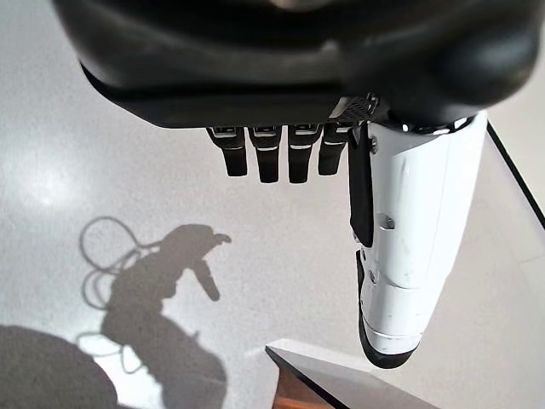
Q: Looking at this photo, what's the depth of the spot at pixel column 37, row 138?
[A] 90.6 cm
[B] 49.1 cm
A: B
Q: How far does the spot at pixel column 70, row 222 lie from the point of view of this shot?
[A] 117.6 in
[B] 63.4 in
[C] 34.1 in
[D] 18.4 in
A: D
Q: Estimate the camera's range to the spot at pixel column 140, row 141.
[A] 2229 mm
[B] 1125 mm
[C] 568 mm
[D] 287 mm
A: C
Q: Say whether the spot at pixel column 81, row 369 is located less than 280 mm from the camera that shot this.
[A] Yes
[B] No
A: B
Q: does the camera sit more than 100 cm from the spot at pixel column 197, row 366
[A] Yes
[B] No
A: B
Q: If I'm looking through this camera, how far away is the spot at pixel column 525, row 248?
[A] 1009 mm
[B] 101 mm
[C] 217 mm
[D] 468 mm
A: A
